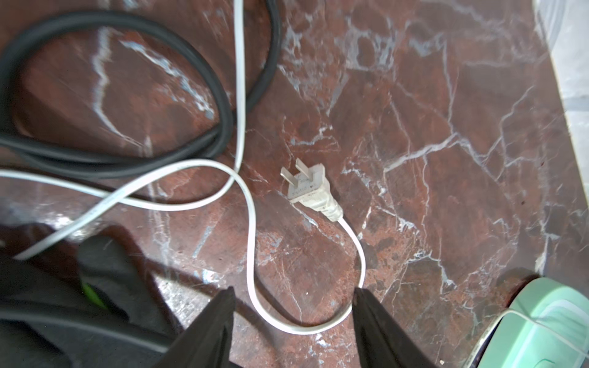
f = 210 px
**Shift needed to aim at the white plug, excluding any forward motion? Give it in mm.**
That's 11 millimeters right and 23 millimeters up.

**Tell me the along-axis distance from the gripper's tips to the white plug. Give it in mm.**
Looks like 55 millimeters.

